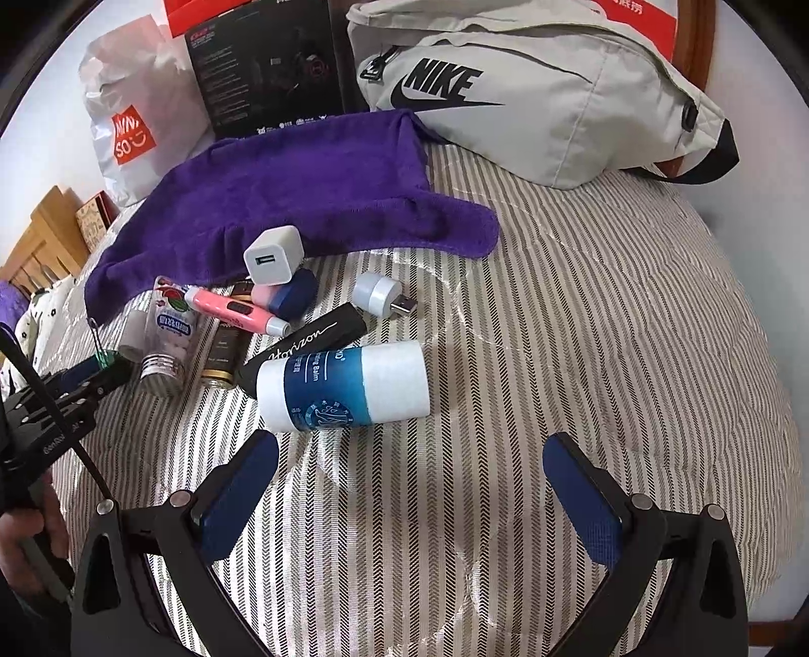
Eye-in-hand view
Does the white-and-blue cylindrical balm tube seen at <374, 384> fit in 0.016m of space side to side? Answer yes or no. no
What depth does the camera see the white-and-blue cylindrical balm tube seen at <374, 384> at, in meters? ~0.125m
